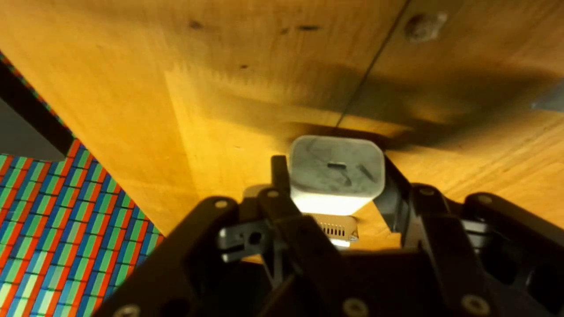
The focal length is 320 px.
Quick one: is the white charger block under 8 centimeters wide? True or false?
True.

